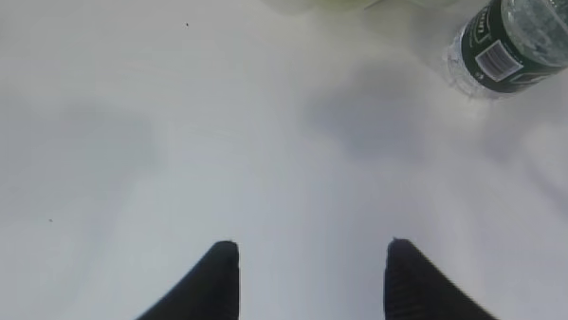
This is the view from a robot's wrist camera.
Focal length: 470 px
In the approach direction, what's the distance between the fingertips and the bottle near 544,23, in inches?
5.7 inches.
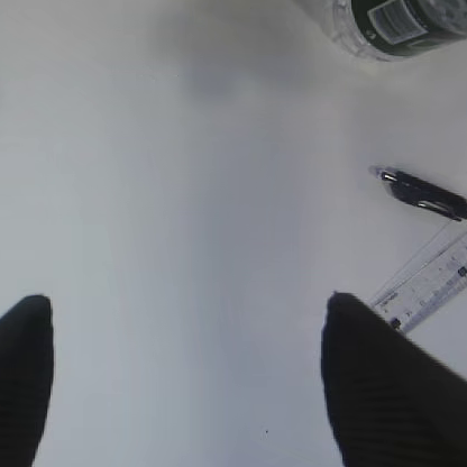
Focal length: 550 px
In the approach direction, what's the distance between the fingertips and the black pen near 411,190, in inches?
8.0 inches.
